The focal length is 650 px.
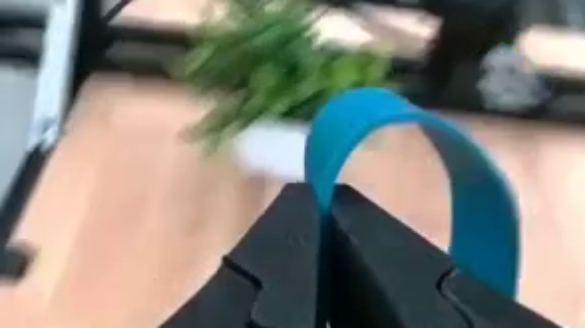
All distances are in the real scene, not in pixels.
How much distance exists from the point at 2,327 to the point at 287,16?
28.0cm

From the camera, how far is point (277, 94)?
0.46 meters

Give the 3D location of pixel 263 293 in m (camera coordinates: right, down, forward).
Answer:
(-0.003, 0.013, 0.069)

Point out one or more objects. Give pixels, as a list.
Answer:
- blue band (486, 223)

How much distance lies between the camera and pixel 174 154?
548 mm

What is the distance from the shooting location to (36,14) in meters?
0.63

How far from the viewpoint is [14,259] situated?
1.460ft

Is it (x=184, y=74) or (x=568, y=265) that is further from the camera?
(x=568, y=265)

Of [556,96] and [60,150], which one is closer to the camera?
[60,150]

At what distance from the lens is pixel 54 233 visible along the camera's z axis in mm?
472

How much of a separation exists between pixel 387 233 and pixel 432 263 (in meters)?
0.01

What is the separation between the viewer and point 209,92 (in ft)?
1.55

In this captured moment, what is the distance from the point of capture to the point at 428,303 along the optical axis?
68 mm

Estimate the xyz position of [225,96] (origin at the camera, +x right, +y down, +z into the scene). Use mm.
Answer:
(-49, -50, 469)

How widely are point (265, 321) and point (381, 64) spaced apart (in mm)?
461

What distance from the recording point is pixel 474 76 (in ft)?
2.04

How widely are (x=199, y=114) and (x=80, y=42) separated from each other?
0.13 metres

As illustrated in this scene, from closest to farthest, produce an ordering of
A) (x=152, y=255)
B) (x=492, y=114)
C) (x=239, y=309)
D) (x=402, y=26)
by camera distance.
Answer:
(x=239, y=309) < (x=152, y=255) < (x=492, y=114) < (x=402, y=26)
